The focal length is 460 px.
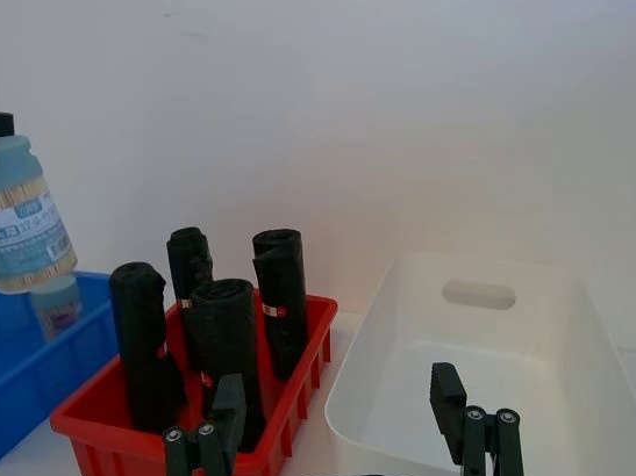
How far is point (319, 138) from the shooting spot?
0.55 metres

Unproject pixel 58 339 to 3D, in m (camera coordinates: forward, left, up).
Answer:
(0.451, 0.255, -0.100)

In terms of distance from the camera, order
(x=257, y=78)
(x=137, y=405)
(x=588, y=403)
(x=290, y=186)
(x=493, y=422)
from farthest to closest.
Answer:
(x=290, y=186)
(x=257, y=78)
(x=137, y=405)
(x=588, y=403)
(x=493, y=422)

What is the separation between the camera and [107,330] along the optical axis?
20.18 inches

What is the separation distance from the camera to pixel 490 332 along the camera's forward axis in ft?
1.67

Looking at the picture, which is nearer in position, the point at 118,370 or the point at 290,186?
the point at 118,370

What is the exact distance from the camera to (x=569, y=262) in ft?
1.67

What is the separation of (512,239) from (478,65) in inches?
7.71

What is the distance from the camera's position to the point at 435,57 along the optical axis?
47.5 centimetres

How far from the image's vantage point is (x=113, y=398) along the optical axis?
407mm

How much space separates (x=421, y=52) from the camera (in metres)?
0.48

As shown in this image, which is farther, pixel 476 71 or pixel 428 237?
pixel 428 237

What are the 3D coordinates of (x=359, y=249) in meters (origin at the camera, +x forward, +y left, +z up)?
(0.583, -0.053, -0.014)

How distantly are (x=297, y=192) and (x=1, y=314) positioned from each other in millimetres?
389

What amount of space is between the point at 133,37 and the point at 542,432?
2.064 ft

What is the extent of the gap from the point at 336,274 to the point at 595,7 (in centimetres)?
39.9

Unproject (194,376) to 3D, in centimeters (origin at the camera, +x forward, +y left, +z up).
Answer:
(49.2, 13.2, -14.9)

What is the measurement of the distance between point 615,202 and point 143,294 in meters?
0.47

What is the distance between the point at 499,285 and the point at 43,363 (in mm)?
464

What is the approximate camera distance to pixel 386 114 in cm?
51.1

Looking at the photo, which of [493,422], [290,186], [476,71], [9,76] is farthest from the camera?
[9,76]

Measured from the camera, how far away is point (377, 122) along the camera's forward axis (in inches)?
20.35
